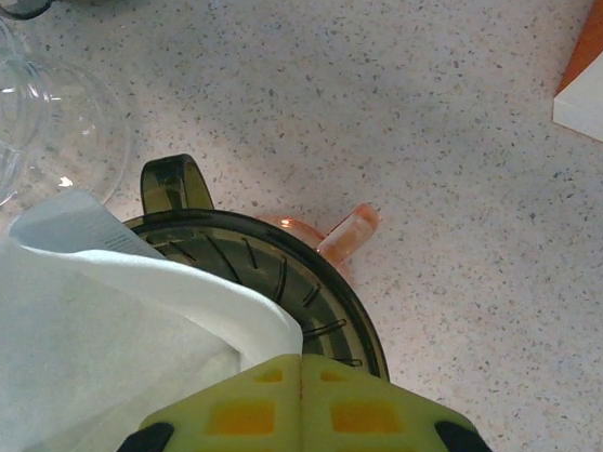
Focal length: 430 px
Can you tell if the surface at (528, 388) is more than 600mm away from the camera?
nope
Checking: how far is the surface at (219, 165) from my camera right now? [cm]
27.9cm
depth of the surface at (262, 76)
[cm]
28.0cm
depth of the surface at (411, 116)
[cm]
27.9cm
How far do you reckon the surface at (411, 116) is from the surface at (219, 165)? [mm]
131mm
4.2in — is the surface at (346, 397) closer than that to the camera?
yep
